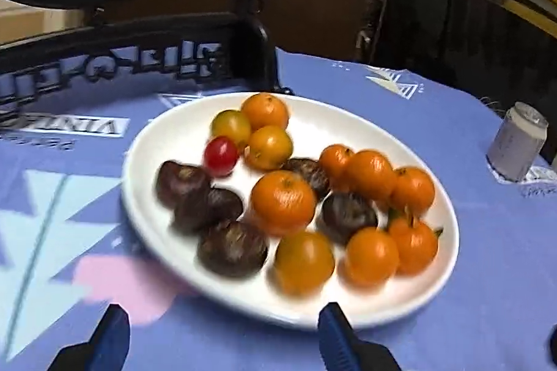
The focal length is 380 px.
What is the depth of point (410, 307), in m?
0.190
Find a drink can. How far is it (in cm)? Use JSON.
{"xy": [521, 137], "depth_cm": 34.8}
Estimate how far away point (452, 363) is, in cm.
20.4
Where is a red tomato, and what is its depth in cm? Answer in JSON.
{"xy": [219, 153], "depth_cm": 28.6}
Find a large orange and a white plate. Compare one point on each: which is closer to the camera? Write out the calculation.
Large orange: pixel (284, 200), depth ≈ 24.3 cm
White plate: pixel (178, 134), depth ≈ 31.2 cm
Compare the depths: 24.3 < 31.2
Closer to the camera: large orange
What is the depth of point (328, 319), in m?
0.109
